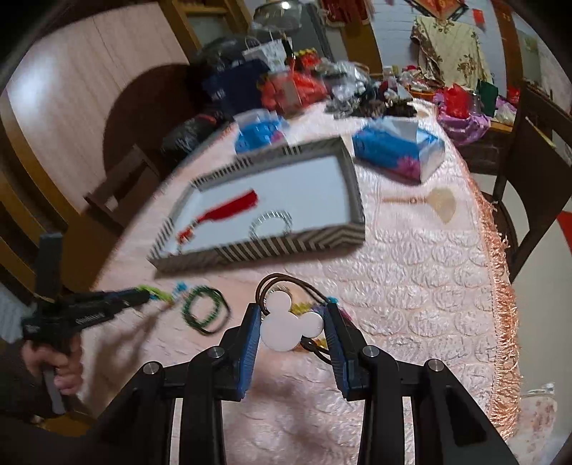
> I need the actual distance from pixel (340, 367) to pixel (395, 185), not the on-screen one. Use mm. No need to be exact.
283 mm.
> I need the actual distance from pixel (166, 318) to pixel (450, 277), not the on-screen one. Use mm. No need to be exact.
357 mm.
> I need the actual distance from pixel (360, 96) to pixel (461, 251), not the on-screen one. Use mm. No need to be exact.
517 mm.
